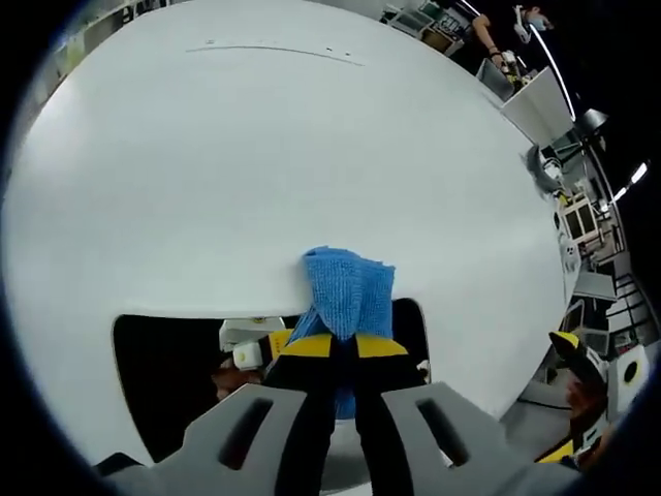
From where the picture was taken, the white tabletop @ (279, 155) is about 0.169 m away.
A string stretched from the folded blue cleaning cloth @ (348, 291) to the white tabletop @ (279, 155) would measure 0.125 m.
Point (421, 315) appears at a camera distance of 0.162 m.
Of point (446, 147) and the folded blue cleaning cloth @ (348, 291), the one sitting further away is point (446, 147).
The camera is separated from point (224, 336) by 0.109 m.
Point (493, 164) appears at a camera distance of 0.336 m.
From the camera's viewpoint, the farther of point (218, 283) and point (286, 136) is point (286, 136).
